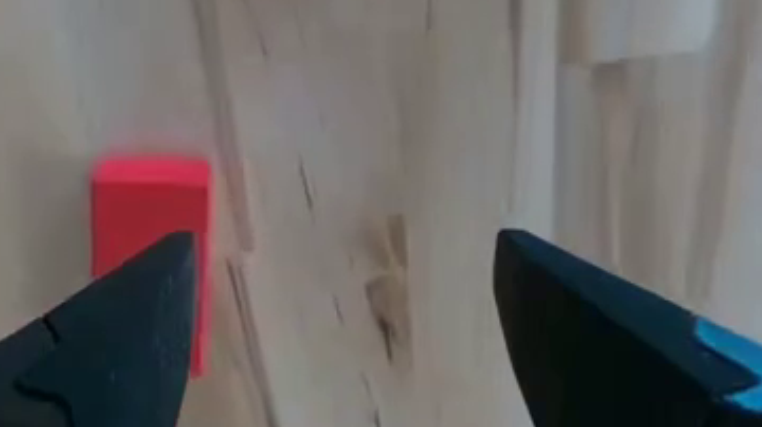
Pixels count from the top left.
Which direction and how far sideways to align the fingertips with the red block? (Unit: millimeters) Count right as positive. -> -47
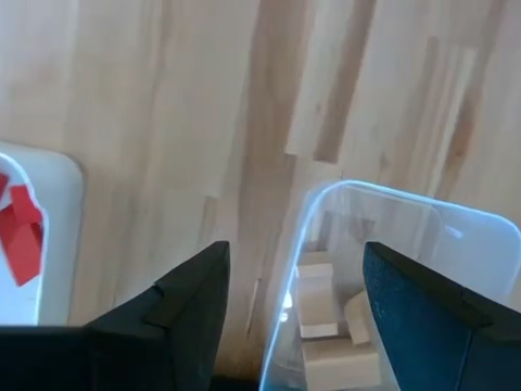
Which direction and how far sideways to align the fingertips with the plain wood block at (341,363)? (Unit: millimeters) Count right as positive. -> +47
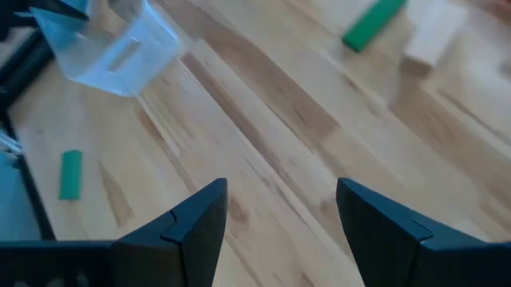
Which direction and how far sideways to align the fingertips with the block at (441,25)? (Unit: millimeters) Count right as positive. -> +159
